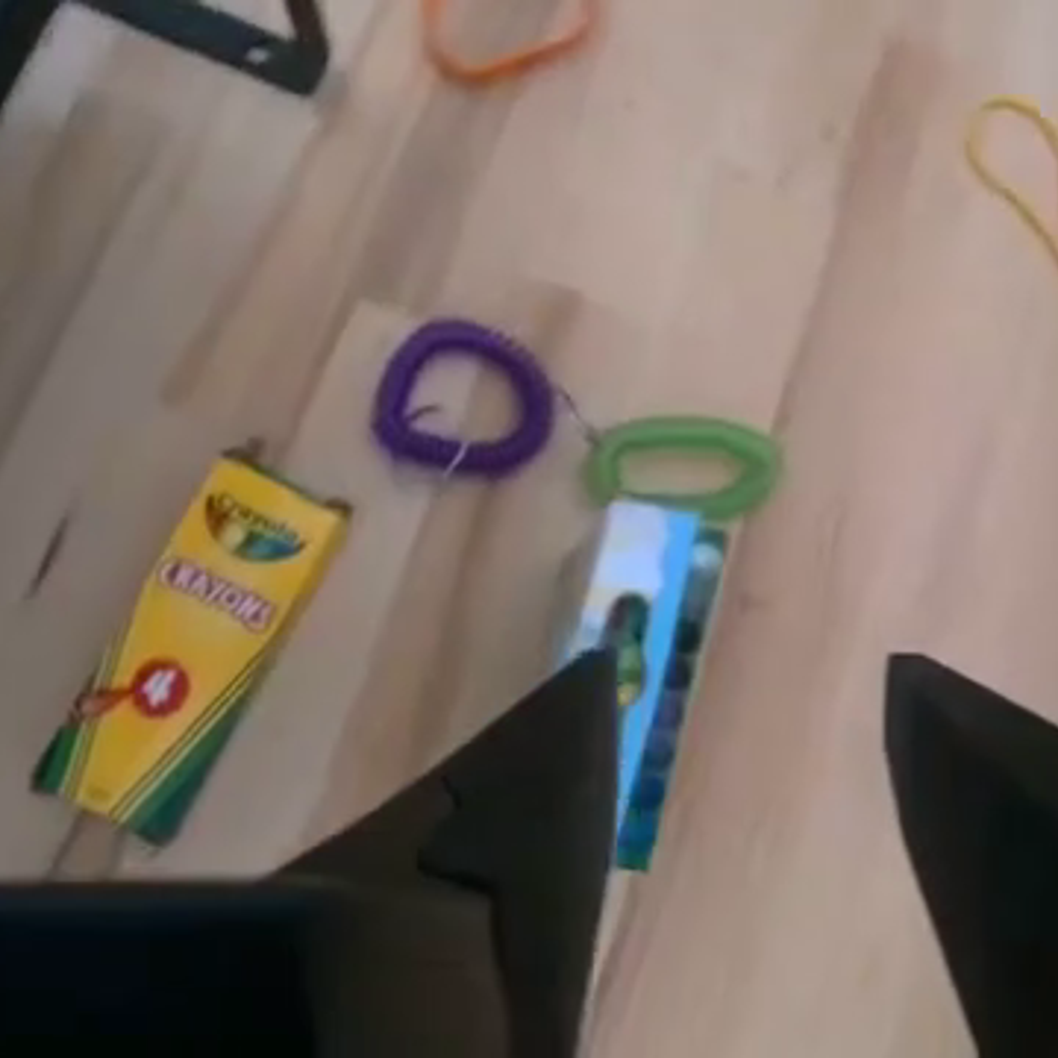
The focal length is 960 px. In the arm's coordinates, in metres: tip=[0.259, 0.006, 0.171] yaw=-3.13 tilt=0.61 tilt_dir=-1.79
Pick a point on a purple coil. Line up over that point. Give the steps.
Purple coil: pixel (459, 398)
Where the gripper would land: (611, 744)
Gap right in the picture ≈ -0.050 m
Gap up in the picture ≈ 0.102 m
Picture right, in the arm's axes = (cos(yaw), sin(yaw)) = (cos(-3.13), sin(-3.13)) = (-1.000, -0.012)
Picture up, in the arm's axes = (-sin(yaw), cos(yaw)) = (0.012, -1.000)
Move = gap right × picture right + gap up × picture up = -0.050 × (-1.000, -0.012) + 0.102 × (0.012, -1.000) = (0.051, -0.101) m
Goal = tip + move = (0.259, 0.006) + (0.051, -0.101) = (0.310, -0.095) m
Distance to move = √(0.051² + (-0.101)²) = 0.113 m
Lined up already (within 0.02 m)? 0.113 ≥ 0.02, so no
